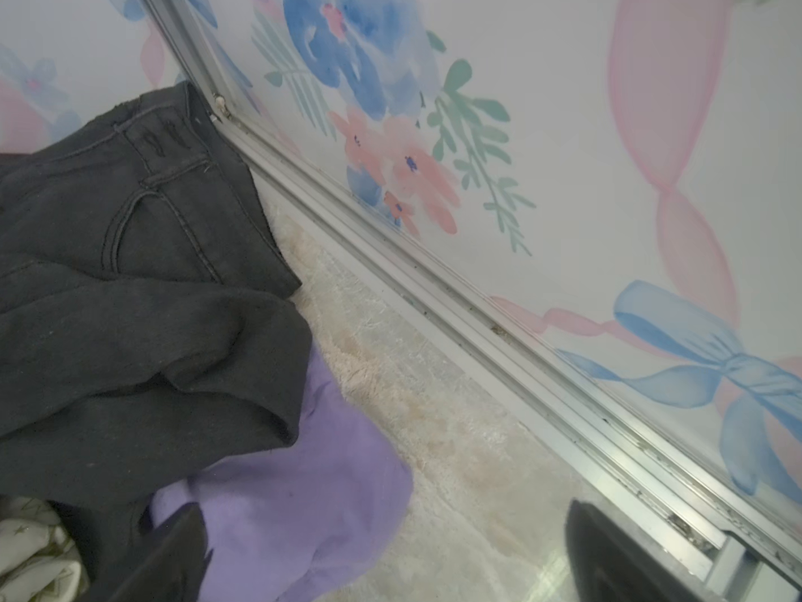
The dark grey-black garment near (93, 340) doesn't move. Which direction in the frame, up or down, does the cloth near (304, 508) have to travel to reach it? up
Getting the dark grey-black garment near (93, 340) to the cloth near (304, 508) means moving it which way on screen, right or left? right
